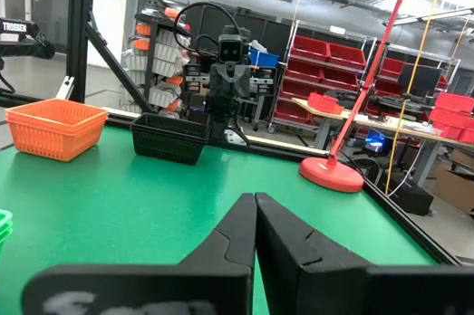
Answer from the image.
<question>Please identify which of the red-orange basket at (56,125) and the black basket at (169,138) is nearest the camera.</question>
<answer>red-orange basket</answer>
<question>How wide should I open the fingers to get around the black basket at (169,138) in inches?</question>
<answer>5.3</answer>
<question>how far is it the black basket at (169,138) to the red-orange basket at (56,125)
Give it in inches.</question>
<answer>7.5</answer>
